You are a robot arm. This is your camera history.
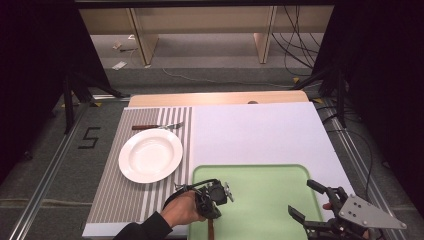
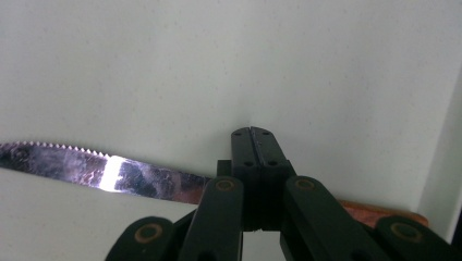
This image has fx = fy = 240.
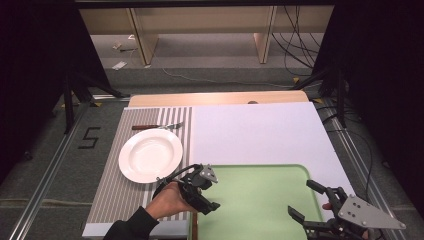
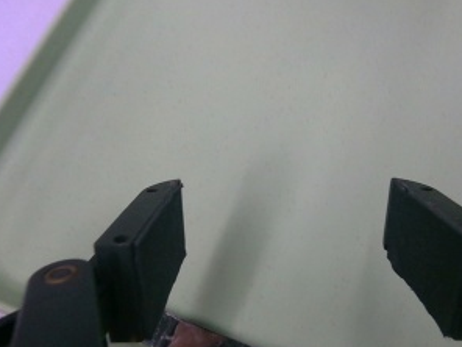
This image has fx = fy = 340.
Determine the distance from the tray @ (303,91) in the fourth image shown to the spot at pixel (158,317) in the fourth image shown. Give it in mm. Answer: 136 mm
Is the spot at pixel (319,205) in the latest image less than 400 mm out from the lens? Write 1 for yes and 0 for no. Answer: 1
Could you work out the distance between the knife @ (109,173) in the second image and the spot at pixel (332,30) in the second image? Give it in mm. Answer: 139 mm
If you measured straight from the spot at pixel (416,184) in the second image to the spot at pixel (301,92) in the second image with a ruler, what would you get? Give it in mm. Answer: 98 mm
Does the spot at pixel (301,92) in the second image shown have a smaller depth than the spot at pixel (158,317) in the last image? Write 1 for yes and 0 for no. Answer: 0
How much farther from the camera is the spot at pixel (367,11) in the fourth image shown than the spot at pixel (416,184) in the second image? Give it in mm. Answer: 40 mm
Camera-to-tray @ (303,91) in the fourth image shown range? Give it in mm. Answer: 177 mm
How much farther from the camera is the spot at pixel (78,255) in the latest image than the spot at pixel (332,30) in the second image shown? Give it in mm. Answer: 24 mm
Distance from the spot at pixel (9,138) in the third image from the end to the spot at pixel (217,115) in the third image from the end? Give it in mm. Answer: 91 mm
